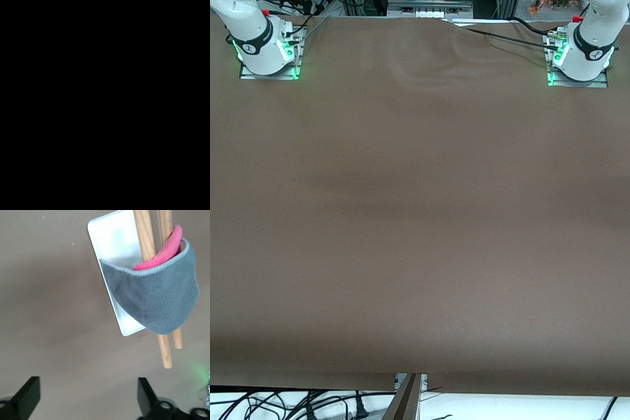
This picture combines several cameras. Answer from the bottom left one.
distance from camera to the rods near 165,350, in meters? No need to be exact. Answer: 0.26 m
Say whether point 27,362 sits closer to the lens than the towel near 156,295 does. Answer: No
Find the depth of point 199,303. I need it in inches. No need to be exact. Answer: 16 in
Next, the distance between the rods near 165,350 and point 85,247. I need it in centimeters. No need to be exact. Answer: 21 cm
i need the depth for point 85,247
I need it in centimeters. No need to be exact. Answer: 28 cm
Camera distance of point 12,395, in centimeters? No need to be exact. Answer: 37 cm
